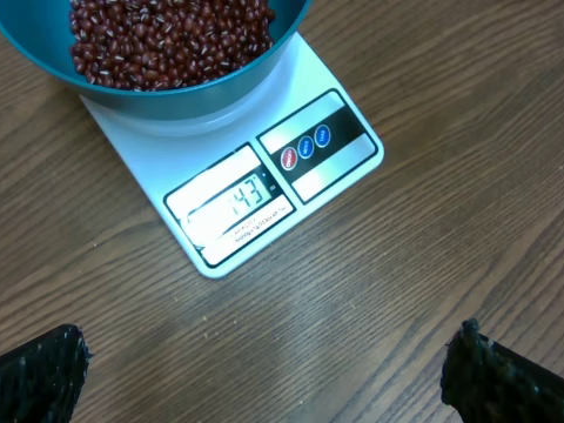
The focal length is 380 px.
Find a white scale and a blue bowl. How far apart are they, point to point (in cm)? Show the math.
White scale: pixel (239, 169), depth ≈ 24.9 cm
Blue bowl: pixel (32, 21), depth ≈ 20.4 cm
Difference in the image plane ≈ 13.2 cm
Depth difference = 24.9 − 20.4 = 4.5 cm
Straight-line distance = √(difference in the image plane² + depth difference²) = √(13.2² + 4.5²) = 13.9 cm
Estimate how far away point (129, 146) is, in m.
0.244
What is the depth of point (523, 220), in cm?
27.7
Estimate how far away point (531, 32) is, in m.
0.315
